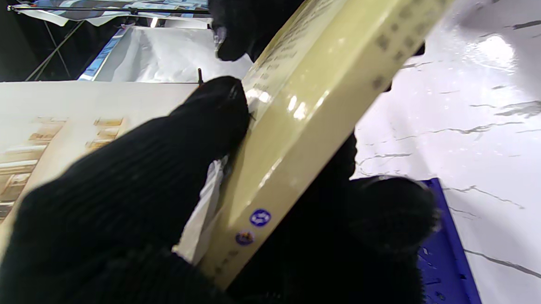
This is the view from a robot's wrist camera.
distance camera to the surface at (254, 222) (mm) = 64
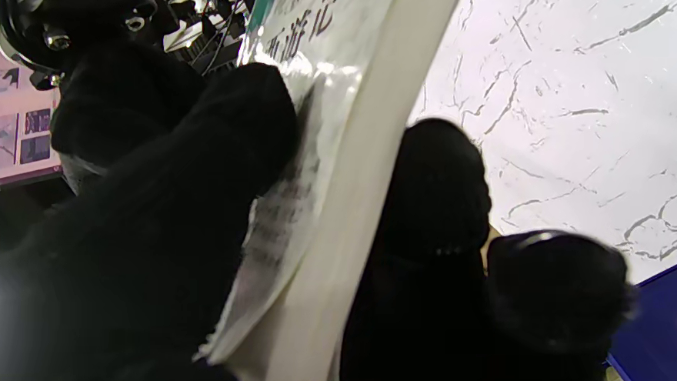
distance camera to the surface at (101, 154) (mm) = 164
